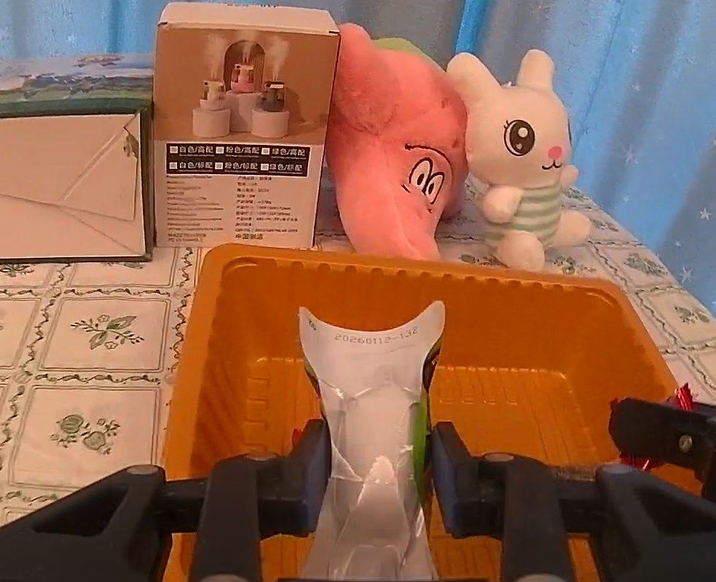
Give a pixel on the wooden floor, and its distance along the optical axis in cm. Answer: not in frame
